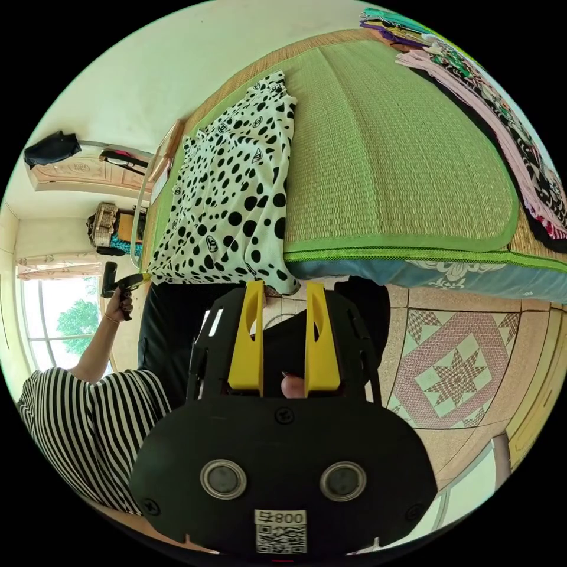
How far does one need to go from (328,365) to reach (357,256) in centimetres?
12.6

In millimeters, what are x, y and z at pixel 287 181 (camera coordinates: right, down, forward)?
(4, -149, 204)

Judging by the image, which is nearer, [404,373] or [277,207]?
[277,207]

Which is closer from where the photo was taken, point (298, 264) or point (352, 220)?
point (352, 220)

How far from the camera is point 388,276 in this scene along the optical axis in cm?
17.0

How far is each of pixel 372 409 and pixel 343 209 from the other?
0.177 metres

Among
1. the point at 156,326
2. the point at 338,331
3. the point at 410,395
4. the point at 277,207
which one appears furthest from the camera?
the point at 410,395

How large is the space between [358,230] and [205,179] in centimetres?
37.8

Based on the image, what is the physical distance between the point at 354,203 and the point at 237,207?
6.99 inches

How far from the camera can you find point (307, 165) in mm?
186

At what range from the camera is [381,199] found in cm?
13.6

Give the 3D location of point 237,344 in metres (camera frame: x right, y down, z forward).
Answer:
(-0.022, 0.026, 0.074)

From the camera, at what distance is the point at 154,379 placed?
0.829 feet

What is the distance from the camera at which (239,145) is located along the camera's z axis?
26.4cm

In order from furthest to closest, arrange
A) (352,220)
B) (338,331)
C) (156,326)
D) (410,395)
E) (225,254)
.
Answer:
(410,395), (156,326), (225,254), (352,220), (338,331)

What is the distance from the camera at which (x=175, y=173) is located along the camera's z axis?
507 mm

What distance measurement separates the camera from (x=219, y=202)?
281mm

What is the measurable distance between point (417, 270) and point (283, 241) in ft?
0.526

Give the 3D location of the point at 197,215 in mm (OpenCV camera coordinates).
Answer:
(-197, -164, 324)

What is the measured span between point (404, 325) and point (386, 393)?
31.3 cm

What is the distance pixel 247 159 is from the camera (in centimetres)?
24.4

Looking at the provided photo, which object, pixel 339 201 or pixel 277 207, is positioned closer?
pixel 339 201

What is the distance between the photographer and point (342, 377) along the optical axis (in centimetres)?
6.1
